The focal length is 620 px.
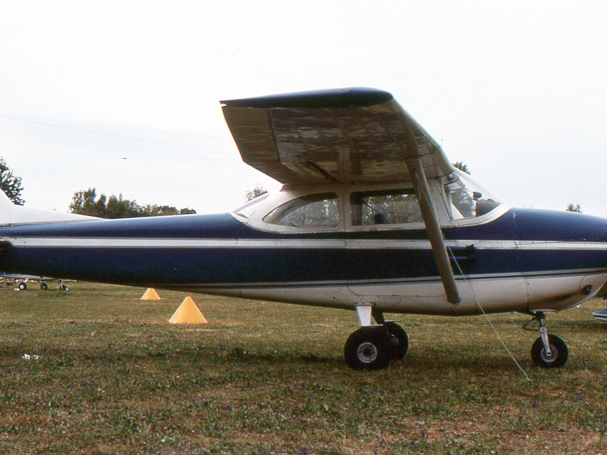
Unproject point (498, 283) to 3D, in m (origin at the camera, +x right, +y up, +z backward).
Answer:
(2.24, -0.65, -7.36)

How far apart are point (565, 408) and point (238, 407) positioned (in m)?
2.74

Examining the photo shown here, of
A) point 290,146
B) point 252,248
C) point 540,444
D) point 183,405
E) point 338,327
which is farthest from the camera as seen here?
point 338,327

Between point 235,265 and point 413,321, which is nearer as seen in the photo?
point 235,265

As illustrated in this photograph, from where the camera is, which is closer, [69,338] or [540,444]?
[540,444]

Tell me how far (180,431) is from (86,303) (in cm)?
1726

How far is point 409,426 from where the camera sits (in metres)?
4.81

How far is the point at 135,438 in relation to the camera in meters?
4.18

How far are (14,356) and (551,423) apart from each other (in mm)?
6320

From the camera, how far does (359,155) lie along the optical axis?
6742mm

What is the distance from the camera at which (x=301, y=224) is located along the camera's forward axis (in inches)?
304

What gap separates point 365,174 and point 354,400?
2.80 metres

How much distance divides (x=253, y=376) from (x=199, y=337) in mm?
3924

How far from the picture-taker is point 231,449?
13.1ft

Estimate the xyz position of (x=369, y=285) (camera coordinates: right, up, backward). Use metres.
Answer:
(0.79, -0.69, -7.53)

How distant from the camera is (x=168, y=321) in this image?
13791 millimetres

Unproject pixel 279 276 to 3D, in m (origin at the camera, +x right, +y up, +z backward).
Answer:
(-0.30, -0.61, -7.73)

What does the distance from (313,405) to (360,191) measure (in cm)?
306

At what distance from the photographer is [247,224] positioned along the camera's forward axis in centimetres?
785

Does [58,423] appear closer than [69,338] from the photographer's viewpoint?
Yes

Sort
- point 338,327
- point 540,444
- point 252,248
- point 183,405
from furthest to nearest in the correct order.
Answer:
point 338,327 > point 252,248 > point 183,405 > point 540,444

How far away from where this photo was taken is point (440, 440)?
4.36 meters

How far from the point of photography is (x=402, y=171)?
727cm
